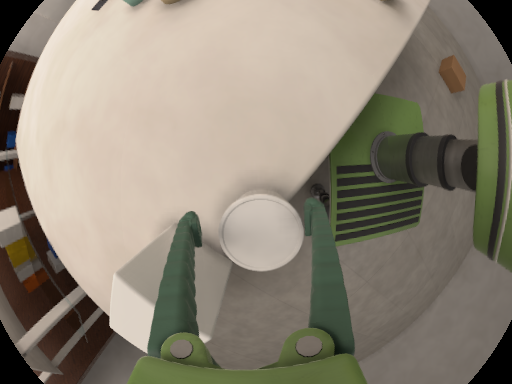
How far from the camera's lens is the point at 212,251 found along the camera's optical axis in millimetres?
304

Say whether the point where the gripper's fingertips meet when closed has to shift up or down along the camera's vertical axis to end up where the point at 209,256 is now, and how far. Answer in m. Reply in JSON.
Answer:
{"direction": "down", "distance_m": 0.078}

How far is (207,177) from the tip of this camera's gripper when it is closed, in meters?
0.115

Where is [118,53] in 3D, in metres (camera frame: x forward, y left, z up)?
(0.233, 0.349, 0.352)

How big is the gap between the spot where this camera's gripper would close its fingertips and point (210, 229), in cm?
11.5

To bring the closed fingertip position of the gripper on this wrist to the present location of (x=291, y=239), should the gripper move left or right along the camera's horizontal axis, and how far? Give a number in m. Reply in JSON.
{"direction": "right", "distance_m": 0.053}

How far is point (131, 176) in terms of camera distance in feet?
0.966

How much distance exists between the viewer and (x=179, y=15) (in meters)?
0.215

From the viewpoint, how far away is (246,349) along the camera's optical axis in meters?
1.486

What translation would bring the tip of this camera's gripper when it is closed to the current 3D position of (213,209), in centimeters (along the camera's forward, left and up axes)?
(6.9, 7.0, 0.6)

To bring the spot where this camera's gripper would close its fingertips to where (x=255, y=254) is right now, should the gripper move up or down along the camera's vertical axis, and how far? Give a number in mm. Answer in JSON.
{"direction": "down", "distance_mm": 50}

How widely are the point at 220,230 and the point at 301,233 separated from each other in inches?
4.21

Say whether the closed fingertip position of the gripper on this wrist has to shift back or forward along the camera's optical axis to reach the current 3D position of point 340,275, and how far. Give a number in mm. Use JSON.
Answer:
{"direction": "back", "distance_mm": 152}

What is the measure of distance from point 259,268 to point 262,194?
0.109m

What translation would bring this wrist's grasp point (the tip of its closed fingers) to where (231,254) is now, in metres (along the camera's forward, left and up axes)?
(-0.002, 0.028, -0.051)

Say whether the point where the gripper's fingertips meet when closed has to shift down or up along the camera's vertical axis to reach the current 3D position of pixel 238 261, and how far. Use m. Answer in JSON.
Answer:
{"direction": "down", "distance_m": 0.062}

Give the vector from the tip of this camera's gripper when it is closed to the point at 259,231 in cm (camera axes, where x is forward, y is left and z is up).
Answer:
(-1.0, -1.0, -1.5)

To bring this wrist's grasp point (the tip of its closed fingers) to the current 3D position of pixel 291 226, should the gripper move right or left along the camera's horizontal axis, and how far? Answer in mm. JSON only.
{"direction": "right", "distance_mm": 52}

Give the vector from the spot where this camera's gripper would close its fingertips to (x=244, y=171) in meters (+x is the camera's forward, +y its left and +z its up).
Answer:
(0.053, 0.013, 0.071)

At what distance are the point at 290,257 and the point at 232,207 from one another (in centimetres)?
10.6
